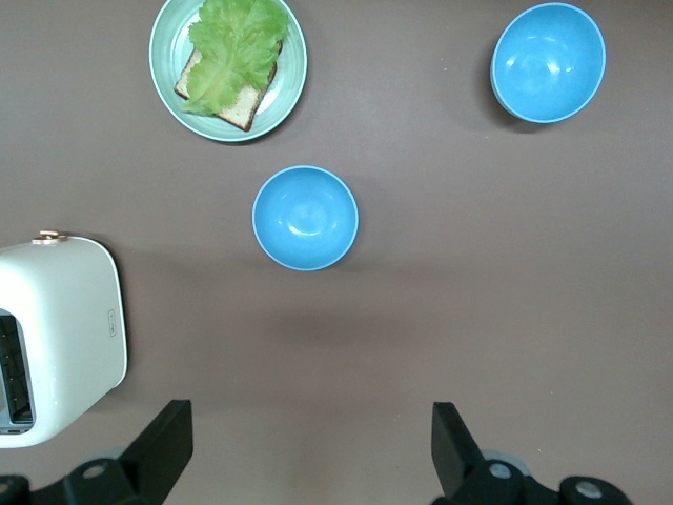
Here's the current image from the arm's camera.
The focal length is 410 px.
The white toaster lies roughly 43.0cm from the fingertips.
